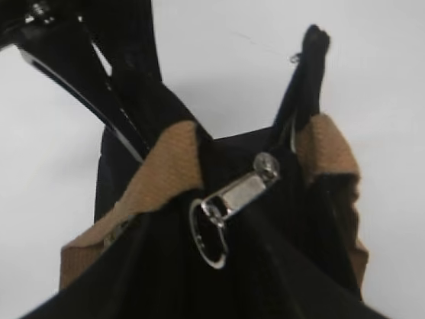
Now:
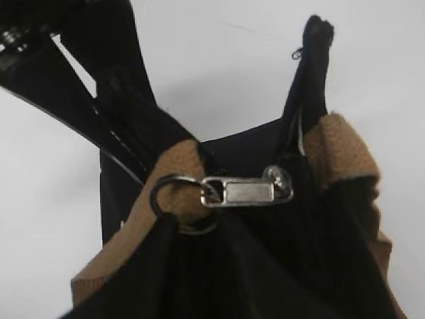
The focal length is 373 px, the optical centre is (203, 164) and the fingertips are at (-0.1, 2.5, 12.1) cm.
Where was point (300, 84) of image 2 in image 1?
[296, 85]
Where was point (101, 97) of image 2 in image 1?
[115, 75]
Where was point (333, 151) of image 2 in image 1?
[320, 147]
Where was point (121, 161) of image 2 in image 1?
[127, 138]
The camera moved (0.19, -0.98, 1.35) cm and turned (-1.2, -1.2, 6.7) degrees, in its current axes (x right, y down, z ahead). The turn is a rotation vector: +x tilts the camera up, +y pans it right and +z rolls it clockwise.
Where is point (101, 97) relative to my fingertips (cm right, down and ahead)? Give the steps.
In image 1: (115, 75)
Lens distortion: small
Without the rotation = (115, 75) rotated by (1.2, 1.2, -6.7) degrees = (113, 78)
Shift in y = 78 − 97 = -19 px
Pixels from centre = 78 − 164 = -86 px
Depth = (focal length × move down − pixels from centre × move ahead) ÷ shift = (373 × (-0.98) − (-86) × 1.35) ÷ (-19) = (-365.54 − (-116.1)) ÷ (-19) = -249.44 ÷ (-19) = 13.1 cm
Right of the camera = (x − centre x) × depth ÷ focal length = (101 − 203) × 13.1 ÷ 373 = -3.6 cm
Down from the camera = (y − centre y) × depth ÷ focal length = (97 − 164) × 13.1 ÷ 373 = -2.4 cm
Offset = (right, down, depth) − fingertips = (-3.6, -2.4, 13.1) − (-0.1, 2.5, 12.1) = (-3.5, -4.9, 1.0) cm
Would closing now pinch that exact spot? no
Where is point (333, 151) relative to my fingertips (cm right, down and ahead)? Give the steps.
In image 1: (320, 147)
Lens distortion: small
Without the rotation = (320, 147) rotated by (1.2, 1.2, -6.7) degrees = (326, 125)
Shift in y = 125 − 151 = -26 px
Pixels from centre = 125 − 164 = -39 px
Depth = (focal length × move down − pixels from centre × move ahead) ÷ shift = (373 × (-0.98) − (-39) × 1.35) ÷ (-26) = (-365.54 − (-52.65)) ÷ (-26) = -312.89 ÷ (-26) = 12.0 cm
Right of the camera = (x − centre x) × depth ÷ focal length = (333 − 203) × 12.0 ÷ 373 = 4.2 cm
Down from the camera = (y − centre y) × depth ÷ focal length = (151 − 164) × 12.0 ÷ 373 = -0.4 cm
Offset = (right, down, depth) − fingertips = (4.2, -0.4, 12.0) − (-0.1, 2.5, 12.1) = (4.3, -2.9, -0.1) cm
Would closing now pinch that exact spot? no
